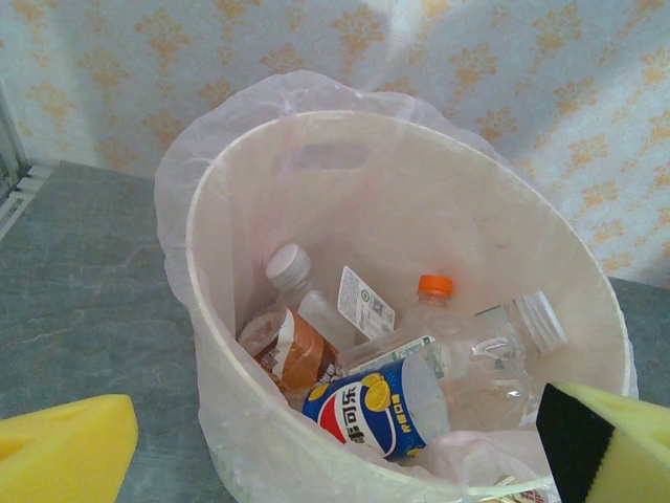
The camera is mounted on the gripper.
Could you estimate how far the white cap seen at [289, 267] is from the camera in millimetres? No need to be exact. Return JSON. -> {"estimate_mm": 357}
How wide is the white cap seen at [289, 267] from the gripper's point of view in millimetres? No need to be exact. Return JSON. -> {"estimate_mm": 39}
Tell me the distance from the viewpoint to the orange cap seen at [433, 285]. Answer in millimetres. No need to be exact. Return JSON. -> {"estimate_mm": 375}
